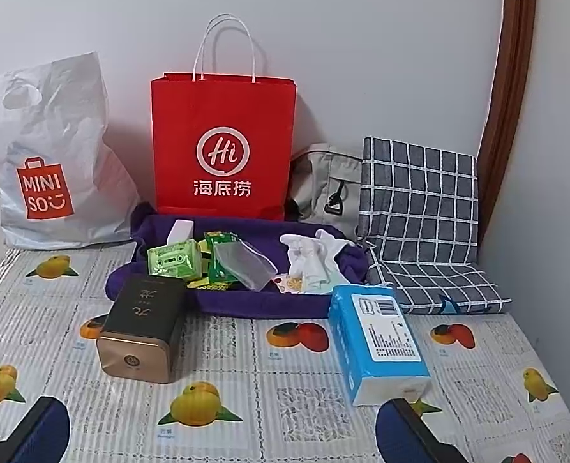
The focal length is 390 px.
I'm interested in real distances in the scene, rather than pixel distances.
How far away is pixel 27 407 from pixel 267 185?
50.0 centimetres

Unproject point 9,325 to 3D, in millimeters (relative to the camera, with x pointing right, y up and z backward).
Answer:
(-372, -118, -427)

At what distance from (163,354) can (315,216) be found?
41.4 centimetres

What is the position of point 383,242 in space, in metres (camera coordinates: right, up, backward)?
(0.171, -0.016, -0.669)

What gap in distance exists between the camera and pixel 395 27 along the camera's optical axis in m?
0.692

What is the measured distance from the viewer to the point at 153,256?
0.532 m

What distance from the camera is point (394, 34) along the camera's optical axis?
69.9 cm

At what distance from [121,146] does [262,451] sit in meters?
0.606

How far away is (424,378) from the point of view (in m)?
0.404

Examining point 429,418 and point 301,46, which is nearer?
point 429,418

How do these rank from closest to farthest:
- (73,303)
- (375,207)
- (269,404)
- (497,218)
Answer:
1. (269,404)
2. (73,303)
3. (375,207)
4. (497,218)

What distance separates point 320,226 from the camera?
2.325ft

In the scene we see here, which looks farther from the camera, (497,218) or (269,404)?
(497,218)

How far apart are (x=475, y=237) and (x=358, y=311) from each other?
1.269 ft

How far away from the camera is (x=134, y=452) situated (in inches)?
12.47

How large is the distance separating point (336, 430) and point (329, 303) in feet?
0.626

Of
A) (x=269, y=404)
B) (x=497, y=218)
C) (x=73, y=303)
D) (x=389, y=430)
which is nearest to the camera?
(x=389, y=430)

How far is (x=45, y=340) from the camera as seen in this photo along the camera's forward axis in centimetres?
42.0

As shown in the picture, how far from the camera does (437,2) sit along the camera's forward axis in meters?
0.674

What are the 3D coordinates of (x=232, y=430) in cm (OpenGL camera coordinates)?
(-5.0, -20.2, -36.3)

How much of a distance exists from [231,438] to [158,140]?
1.518ft

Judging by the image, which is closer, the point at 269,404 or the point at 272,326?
the point at 269,404

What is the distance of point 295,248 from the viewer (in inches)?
24.74
